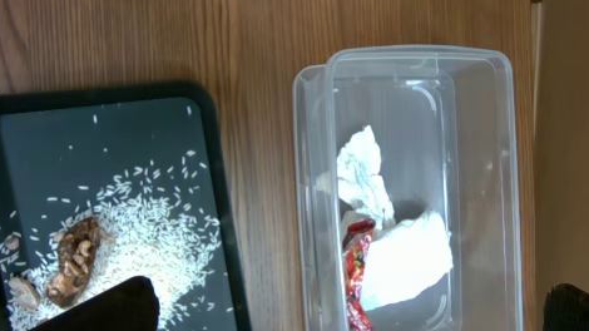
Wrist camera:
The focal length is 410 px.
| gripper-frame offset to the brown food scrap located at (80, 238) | 8.5 in left, 5.0 in down and 7.4 in forward. |
